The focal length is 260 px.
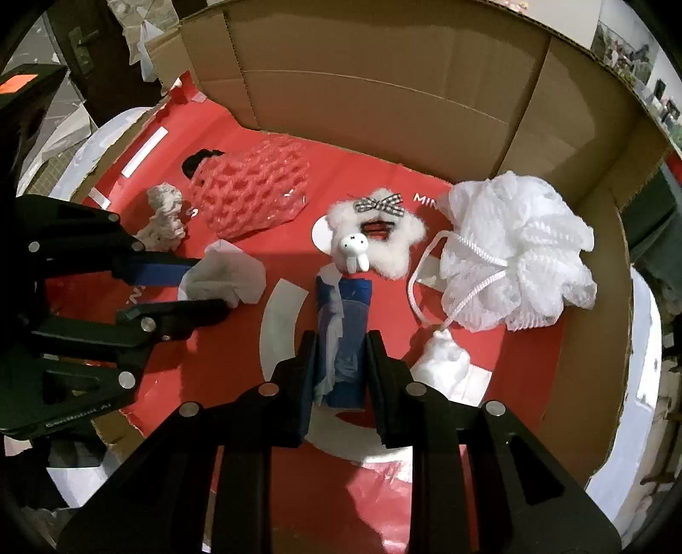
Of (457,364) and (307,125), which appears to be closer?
(457,364)

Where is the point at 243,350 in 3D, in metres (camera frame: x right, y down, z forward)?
(-0.054, 0.044, 0.138)

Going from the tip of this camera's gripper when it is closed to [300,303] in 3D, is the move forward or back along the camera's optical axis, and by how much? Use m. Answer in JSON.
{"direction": "forward", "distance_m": 0.019}

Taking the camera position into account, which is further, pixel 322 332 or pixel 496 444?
pixel 322 332

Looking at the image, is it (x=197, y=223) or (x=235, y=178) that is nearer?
(x=235, y=178)

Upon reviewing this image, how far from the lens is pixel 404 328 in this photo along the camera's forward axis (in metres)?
0.141

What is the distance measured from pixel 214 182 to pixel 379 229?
10.0cm

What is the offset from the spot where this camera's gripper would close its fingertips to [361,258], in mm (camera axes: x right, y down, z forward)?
(11, -44, 15)

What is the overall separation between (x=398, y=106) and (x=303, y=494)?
239 millimetres

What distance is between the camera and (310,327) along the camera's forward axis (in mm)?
142

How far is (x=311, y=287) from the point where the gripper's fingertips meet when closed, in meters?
0.040

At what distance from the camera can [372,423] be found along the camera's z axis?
0.394 ft

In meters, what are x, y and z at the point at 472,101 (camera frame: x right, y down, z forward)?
(0.077, -0.099, 0.115)

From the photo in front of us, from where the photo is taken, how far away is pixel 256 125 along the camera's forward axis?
21.8 cm

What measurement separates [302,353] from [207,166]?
109 millimetres

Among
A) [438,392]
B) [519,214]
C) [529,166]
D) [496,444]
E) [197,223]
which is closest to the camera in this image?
[496,444]

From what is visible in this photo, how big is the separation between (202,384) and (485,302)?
16.1cm

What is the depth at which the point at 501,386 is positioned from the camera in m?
0.120

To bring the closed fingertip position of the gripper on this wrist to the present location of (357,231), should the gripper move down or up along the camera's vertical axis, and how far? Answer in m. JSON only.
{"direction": "up", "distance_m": 0.060}

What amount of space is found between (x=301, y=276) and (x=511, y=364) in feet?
0.454

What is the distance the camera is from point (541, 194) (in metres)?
0.094

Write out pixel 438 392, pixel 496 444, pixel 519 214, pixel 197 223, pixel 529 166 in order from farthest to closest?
pixel 197 223 → pixel 529 166 → pixel 519 214 → pixel 438 392 → pixel 496 444

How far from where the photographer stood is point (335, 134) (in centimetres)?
19.2

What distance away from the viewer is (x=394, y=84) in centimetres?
13.1

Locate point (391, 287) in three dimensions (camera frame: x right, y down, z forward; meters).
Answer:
(0.031, 0.009, 0.151)

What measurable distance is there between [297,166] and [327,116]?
0.068 meters

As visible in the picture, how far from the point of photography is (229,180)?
0.126 m
